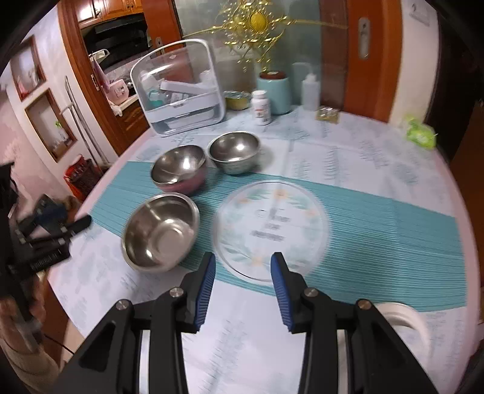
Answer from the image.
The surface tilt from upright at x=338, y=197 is 90 degrees.
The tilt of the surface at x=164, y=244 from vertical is 86 degrees.
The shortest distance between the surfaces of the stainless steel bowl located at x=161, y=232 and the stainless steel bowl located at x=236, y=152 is 8.5 centimetres.
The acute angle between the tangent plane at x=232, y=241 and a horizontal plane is 1 degree.
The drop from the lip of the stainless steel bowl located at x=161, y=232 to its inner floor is 4.9 centimetres.
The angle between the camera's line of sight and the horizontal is 50 degrees.
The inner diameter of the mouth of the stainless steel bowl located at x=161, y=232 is 13.8 centimetres.
